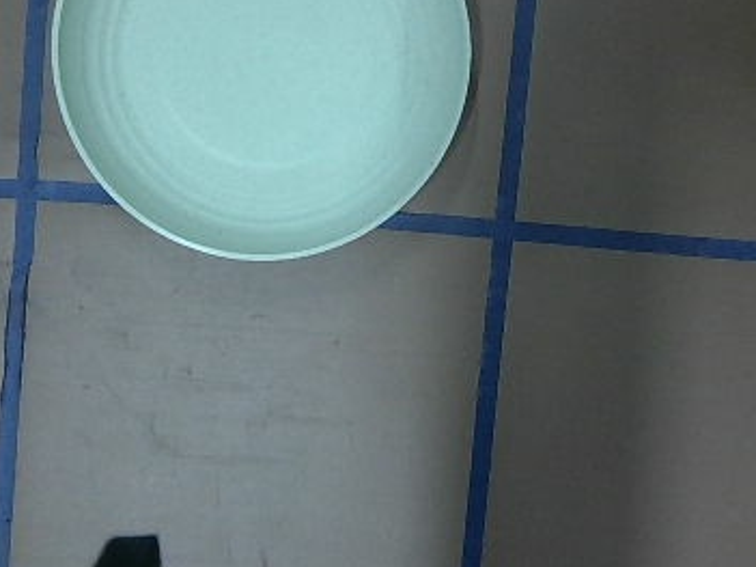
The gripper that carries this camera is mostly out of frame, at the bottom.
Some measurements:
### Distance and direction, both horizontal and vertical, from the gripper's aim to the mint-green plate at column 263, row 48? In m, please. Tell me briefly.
Just 0.072 metres left and 0.096 metres up.

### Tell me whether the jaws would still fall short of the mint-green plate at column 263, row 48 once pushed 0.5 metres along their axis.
No

